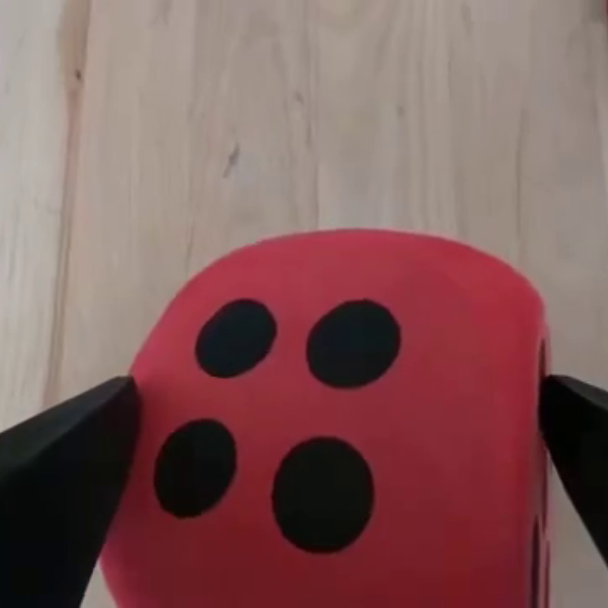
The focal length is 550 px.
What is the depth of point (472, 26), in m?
0.15
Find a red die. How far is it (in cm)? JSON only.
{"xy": [336, 483], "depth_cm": 8.7}
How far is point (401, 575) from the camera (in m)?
0.08
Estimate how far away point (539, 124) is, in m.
0.15
